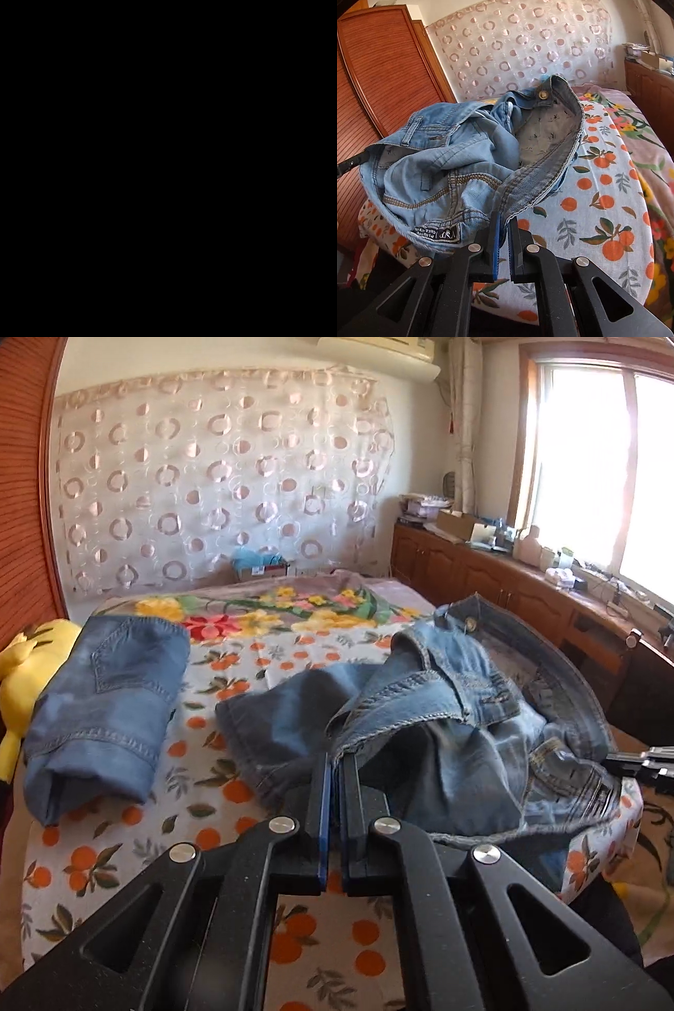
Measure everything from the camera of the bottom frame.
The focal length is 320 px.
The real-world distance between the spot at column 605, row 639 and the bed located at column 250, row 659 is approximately 56.0 inches.
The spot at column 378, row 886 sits 2.4 inches from the camera.
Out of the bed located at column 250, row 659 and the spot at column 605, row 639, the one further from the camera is the spot at column 605, row 639.
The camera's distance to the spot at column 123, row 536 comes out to 58.0 inches.
